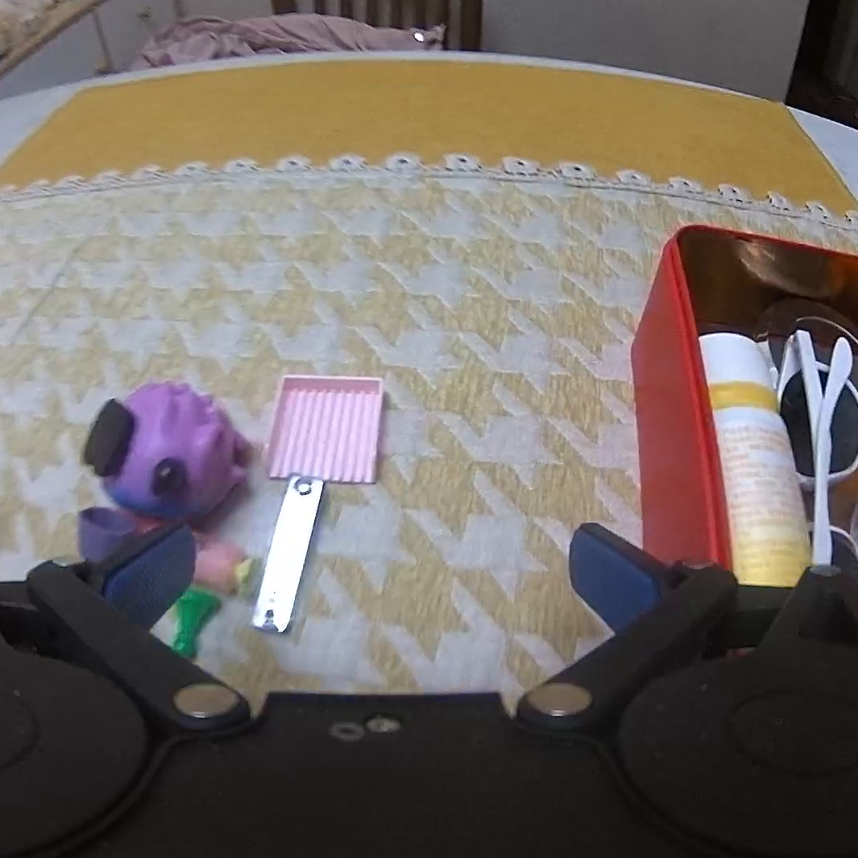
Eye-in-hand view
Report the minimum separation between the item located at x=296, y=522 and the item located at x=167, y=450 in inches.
roughly 0.6 inches

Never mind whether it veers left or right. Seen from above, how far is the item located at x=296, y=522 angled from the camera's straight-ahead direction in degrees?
roughly 10 deg

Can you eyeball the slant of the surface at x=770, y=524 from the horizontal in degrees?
roughly 3 deg

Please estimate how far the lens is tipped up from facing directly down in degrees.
roughly 33 deg

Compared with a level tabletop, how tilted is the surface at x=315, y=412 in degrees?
roughly 1 deg

